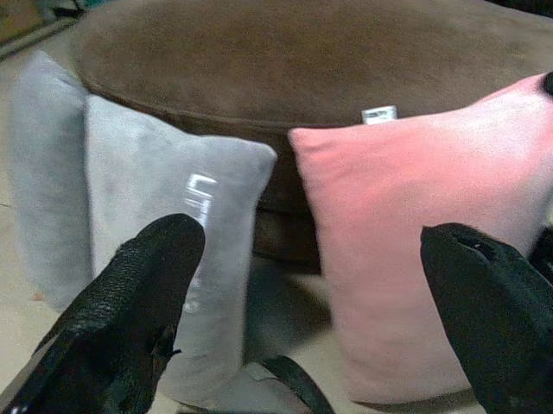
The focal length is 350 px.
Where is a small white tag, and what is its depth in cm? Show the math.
Location: (378, 113)
Edge pixels: (362, 118), (396, 112)
Span in the image = sqrt((396 - 362)^2 + (118 - 112)^2) = 35 px
Real span: about 3.4 cm
Depth = focal length * real span / span in the image = 350 * 3.4 / 35 = 34.0 cm
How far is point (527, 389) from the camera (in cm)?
6.3
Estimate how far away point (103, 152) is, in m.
0.373
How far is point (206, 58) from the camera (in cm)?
39.6
